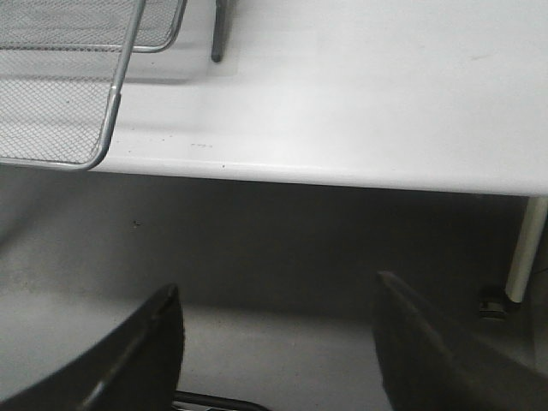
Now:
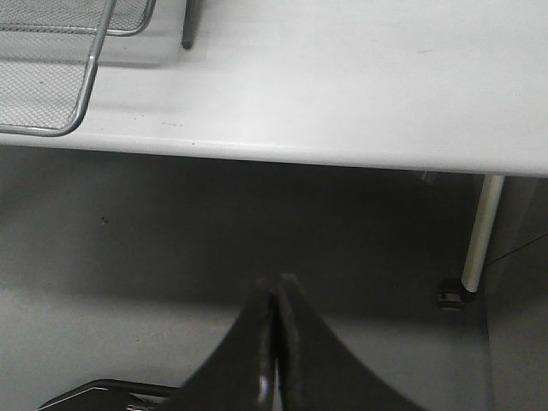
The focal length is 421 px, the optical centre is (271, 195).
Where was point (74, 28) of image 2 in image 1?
[99, 46]
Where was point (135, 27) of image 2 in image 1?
[162, 43]
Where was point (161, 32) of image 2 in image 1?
[189, 45]
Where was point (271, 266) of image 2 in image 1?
[302, 271]
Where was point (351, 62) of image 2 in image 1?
[395, 72]
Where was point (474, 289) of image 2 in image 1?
[519, 300]
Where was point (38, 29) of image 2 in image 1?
[63, 47]
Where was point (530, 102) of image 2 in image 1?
out of view
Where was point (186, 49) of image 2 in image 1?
[216, 62]
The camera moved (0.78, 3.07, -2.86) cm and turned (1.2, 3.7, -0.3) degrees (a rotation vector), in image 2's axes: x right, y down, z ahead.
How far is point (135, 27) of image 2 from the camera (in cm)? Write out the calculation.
Match in image 1: (162, 43)
Lens distortion: small
With the camera's turn undone = (162, 43) rotated by (-1.2, -3.7, 0.3) degrees = (134, 49)
Shift in y = 49 - 27 = 22 px
Pixels from centre = 49 - 195 = -146 px
Depth = (focal length × move down - pixels from centre × move ahead) / shift = (421 × 3.07 - (-146) × (-2.86)) / 22 = (1292.47 - 417.56) / 22 = 874.91 / 22 = 39.8 cm
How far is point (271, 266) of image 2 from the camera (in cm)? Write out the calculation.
Match in image 1: (302, 271)
Lens distortion: small
With the camera's turn undone = (302, 271) rotated by (-1.2, -3.7, 0.3) degrees = (274, 280)
Shift in y = 280 - 266 = 14 px
Pixels from centre = 280 - 195 = 85 px
Depth = (focal length × move down - pixels from centre × move ahead) / shift = (421 × 3.07 - 85 × (-2.86)) / 14 = (1292.47 - (-243.1)) / 14 = 1535.57 / 14 = 109.7 cm
